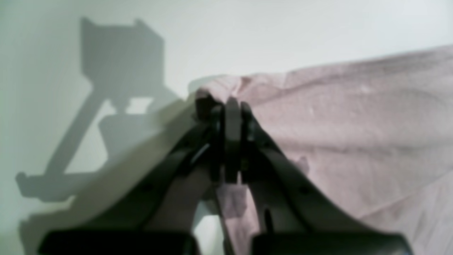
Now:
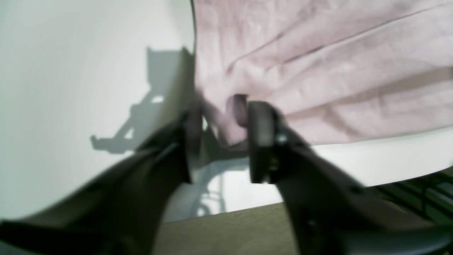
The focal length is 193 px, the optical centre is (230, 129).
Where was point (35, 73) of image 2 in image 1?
out of view
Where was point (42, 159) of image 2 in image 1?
out of view
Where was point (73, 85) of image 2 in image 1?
out of view
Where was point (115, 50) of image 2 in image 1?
out of view
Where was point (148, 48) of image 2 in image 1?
out of view
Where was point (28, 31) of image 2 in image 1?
out of view
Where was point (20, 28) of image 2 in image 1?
out of view
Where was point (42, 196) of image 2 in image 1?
out of view
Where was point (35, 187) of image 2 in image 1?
out of view
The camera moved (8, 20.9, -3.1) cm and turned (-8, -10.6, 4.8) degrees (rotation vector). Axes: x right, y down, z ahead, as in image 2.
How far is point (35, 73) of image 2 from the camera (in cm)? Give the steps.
In image 1: out of view, so can't triangulate
Depth ≈ 18.8 cm
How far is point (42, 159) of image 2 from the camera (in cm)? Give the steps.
In image 1: out of view, so can't triangulate
Depth ≈ 20.1 cm
